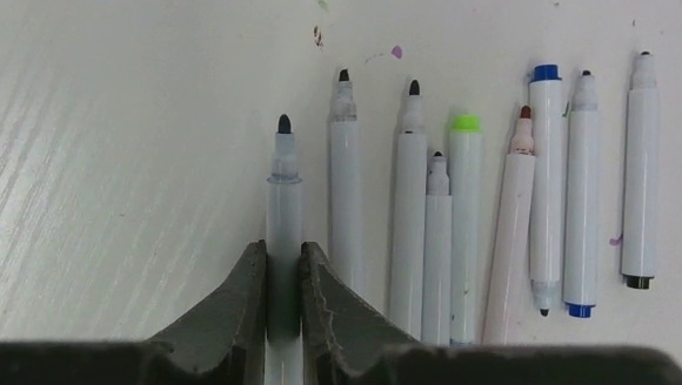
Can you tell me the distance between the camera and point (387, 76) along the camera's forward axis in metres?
0.164

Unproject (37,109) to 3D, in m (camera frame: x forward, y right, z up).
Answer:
(0.131, -0.083, 0.023)

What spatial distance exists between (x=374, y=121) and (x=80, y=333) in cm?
10.7

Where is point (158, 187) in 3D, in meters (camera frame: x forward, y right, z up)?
(0.142, -0.053, 0.002)

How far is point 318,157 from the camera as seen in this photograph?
0.515 feet

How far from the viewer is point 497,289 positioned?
0.569 ft

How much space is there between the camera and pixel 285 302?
13.9cm

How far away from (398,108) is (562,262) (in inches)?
3.20

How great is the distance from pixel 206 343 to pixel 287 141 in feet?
0.265

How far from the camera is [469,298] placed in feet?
0.548

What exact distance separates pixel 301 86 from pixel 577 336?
13.2cm

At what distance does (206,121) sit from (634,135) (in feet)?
0.494

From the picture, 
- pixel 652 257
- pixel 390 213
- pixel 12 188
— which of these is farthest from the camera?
pixel 652 257

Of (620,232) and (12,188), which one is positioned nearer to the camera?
(12,188)

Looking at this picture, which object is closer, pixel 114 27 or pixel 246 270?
pixel 246 270

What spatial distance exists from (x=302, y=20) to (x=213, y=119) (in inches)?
1.61

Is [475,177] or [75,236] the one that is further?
[475,177]

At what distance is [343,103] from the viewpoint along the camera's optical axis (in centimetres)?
15.4

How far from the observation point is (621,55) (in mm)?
193

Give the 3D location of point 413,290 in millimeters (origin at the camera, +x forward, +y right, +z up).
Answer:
(161, 22, -31)

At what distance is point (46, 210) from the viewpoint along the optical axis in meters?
0.132

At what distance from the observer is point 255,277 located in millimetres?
111

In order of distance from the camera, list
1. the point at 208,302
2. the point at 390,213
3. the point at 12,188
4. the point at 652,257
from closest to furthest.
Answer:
1. the point at 208,302
2. the point at 12,188
3. the point at 390,213
4. the point at 652,257
